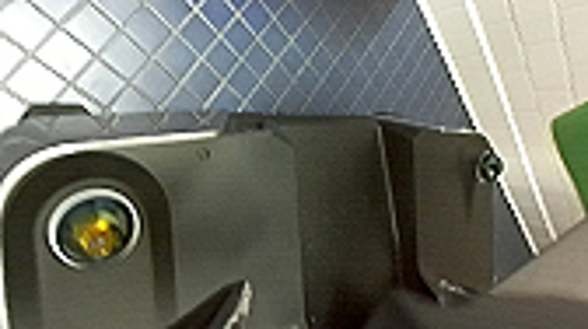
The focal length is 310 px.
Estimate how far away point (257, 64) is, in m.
0.562
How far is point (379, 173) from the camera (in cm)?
44.2
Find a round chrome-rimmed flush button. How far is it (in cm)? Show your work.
Pixel: (96, 222)
Opposite edges: (94, 190), (94, 260)
Size in pixels = 260 - 190 = 70 px
True size ≈ 4.7 cm
Distance from the camera = focal length * true size / size in pixels = 310 * 4.7 / 70 = 20.8 cm
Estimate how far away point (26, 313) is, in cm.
20.2
